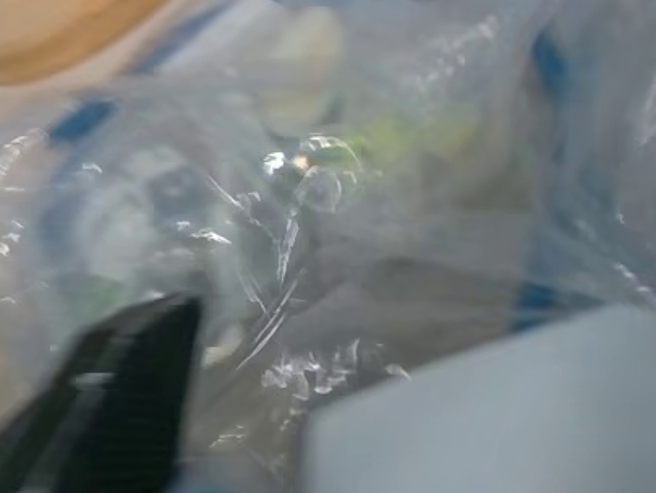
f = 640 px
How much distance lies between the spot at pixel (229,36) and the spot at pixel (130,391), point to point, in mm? roughly 129 millimeters
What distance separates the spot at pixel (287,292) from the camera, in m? 0.12 meters or so.
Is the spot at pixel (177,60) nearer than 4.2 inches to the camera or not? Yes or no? No.
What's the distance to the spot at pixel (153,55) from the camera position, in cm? 22 centimeters.
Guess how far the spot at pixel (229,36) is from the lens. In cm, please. Somewhere near 18 centimeters.
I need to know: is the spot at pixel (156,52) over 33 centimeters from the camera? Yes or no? No.
